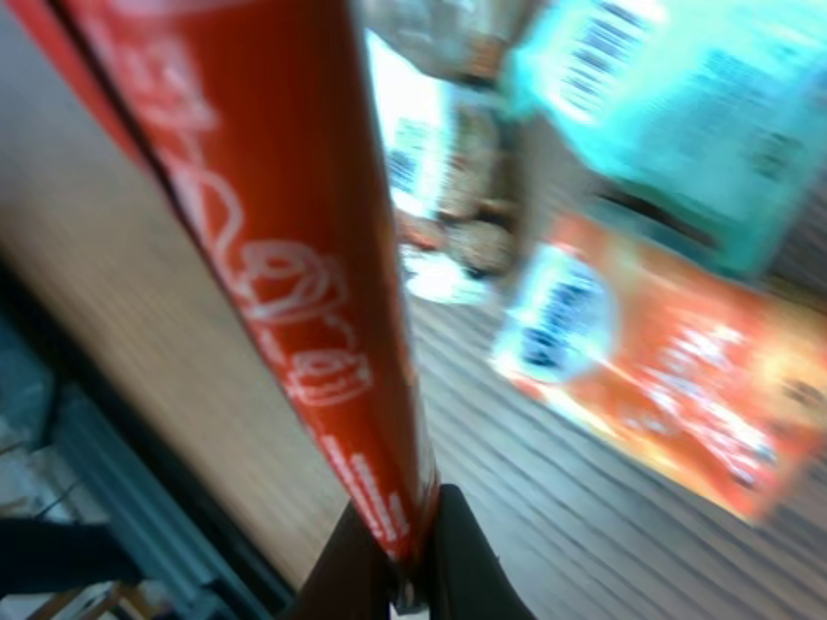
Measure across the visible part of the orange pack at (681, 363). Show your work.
Physical size ≈ 5.0 cm
Endpoints: (631, 455), (727, 281)
Size in the image = √((727 − 631)² + (455 − 281)²) = 199 px
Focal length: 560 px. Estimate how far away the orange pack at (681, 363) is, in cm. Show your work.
Distance from the camera = focal length × physical size / size in the image = 560 × 5.0 / 199 = 14.1 cm
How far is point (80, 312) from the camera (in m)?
0.307
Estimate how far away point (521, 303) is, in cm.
15.0
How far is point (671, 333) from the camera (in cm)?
13.2
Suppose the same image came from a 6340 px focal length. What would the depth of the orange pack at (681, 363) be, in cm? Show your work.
Distance from the camera = focal length × physical size / size in the image = 6340 × 5.0 / 199 = 159.3 cm
